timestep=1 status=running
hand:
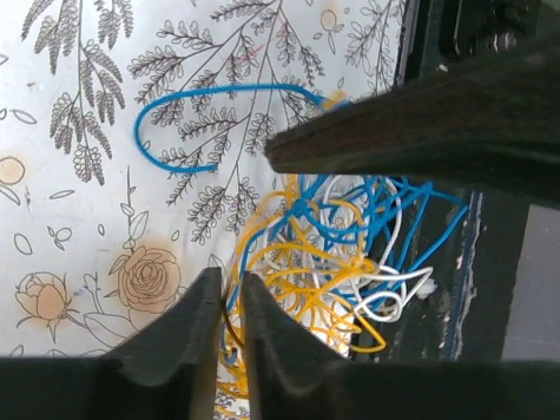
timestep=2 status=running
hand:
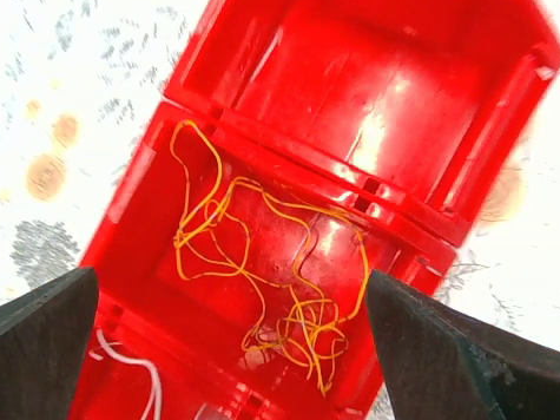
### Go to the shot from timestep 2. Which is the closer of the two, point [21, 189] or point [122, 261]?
point [122, 261]

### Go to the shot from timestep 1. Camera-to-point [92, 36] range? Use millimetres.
approximately 157 mm

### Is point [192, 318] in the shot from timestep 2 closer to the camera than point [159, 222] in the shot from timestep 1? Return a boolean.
false

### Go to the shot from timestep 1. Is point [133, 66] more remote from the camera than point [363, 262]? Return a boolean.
false

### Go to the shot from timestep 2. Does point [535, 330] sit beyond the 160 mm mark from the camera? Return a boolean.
true

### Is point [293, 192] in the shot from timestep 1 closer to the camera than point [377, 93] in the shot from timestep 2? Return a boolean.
true

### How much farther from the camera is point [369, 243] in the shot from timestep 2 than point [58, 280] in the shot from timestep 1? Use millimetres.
135 mm

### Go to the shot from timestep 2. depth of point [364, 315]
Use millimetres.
approximately 272 mm

